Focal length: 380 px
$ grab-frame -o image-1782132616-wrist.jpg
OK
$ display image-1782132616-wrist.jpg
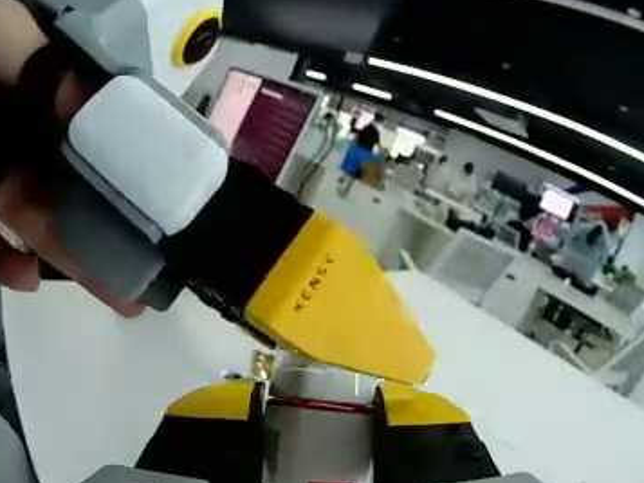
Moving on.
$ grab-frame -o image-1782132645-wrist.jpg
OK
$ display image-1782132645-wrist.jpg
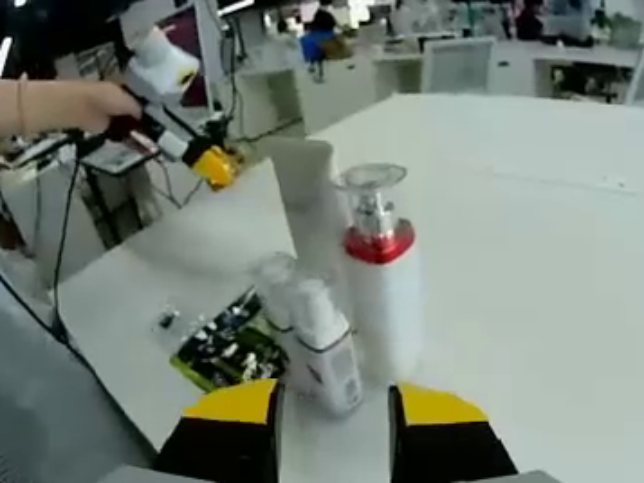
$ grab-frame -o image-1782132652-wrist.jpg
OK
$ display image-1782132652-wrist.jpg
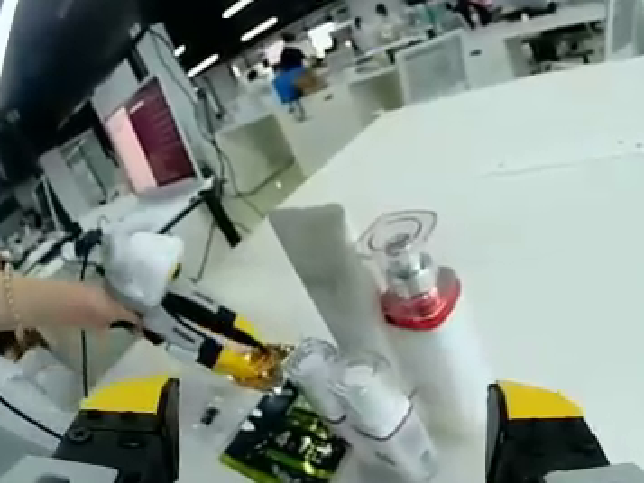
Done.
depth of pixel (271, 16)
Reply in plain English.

Pixel (271, 16) lies at roughly 473.4 centimetres from the camera.

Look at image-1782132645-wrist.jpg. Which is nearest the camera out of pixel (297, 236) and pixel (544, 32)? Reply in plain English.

Between pixel (544, 32) and pixel (297, 236), the nearer to the camera turns out to be pixel (297, 236).

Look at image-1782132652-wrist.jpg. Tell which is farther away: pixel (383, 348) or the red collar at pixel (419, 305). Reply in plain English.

Given pixel (383, 348) and the red collar at pixel (419, 305), the farther one from the lens is pixel (383, 348).

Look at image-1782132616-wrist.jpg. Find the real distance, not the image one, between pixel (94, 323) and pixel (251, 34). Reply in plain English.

From pixel (94, 323) to pixel (251, 34) it is 59.6 centimetres.

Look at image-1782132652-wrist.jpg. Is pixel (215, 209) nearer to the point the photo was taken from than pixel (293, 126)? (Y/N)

Y.

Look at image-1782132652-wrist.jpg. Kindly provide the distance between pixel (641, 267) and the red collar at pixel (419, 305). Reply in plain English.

Measured point to point, pixel (641, 267) and the red collar at pixel (419, 305) are 25.6 centimetres apart.

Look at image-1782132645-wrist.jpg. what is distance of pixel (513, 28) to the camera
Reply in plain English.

The camera sees pixel (513, 28) at a depth of 280.0 centimetres.

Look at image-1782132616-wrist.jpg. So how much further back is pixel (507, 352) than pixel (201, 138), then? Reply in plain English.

The camera's distance to pixel (507, 352) is greater than its distance to pixel (201, 138) by 81.4 centimetres.

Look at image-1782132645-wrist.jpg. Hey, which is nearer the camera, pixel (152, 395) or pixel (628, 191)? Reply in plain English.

Between pixel (152, 395) and pixel (628, 191), the one more in the foreground is pixel (152, 395).

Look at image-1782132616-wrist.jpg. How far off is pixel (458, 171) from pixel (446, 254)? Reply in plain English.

As the crow flies, pixel (446, 254) to pixel (458, 171) is 413.4 centimetres.

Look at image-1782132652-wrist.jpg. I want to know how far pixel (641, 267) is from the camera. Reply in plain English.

The camera's distance to pixel (641, 267) comes out to 25.9 centimetres.

